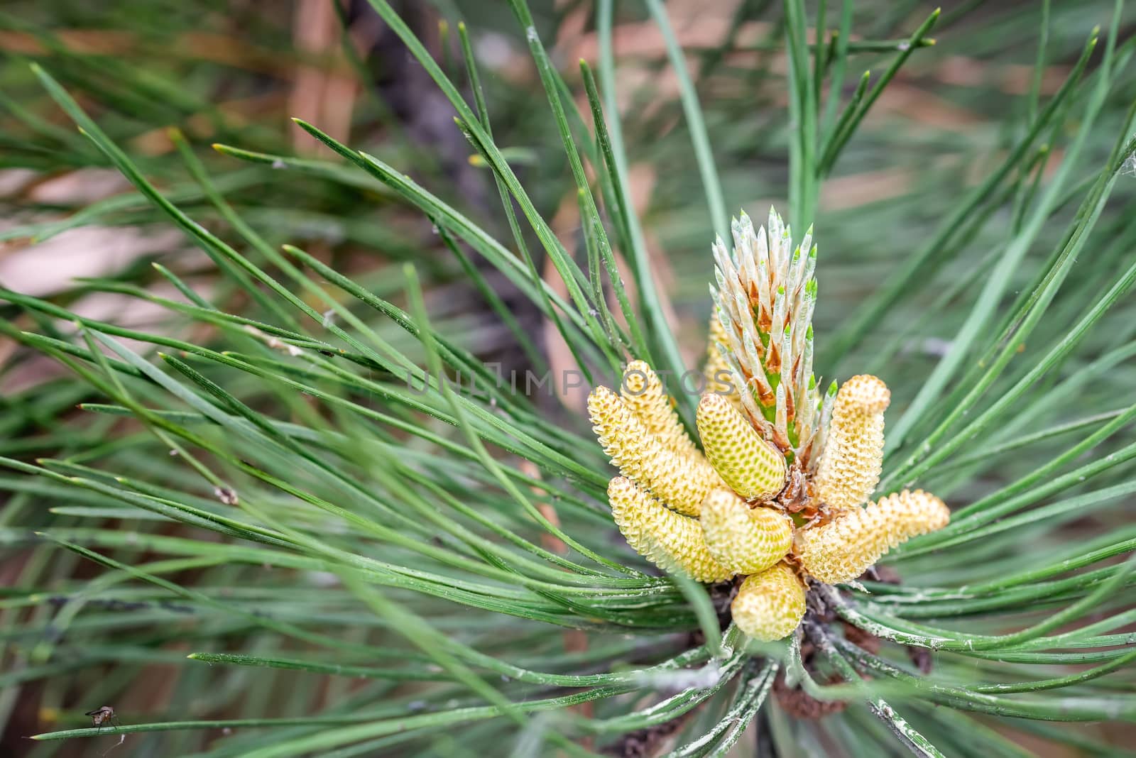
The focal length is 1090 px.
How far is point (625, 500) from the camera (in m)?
0.157
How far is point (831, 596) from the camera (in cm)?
18.3
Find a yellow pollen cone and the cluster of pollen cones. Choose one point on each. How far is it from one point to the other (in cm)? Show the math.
Yellow pollen cone: pixel (868, 534), depth ≈ 15.8 cm
Cluster of pollen cones: pixel (759, 452), depth ≈ 16.5 cm
Gap in the image plane ≈ 1.9 cm
Depth gap = 16.5 - 15.8 = 0.7 cm
Straight-line distance = √(gap in the image plane² + depth gap²) = √(1.9² + 0.7²) = 2.0 cm
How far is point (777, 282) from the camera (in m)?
0.165
